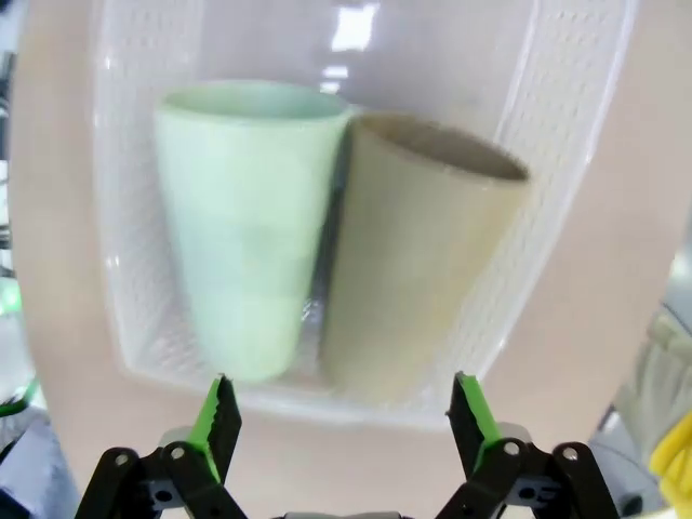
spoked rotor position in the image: Spoked rotor not found
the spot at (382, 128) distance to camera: 182 millimetres
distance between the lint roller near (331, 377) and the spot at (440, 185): Not in view
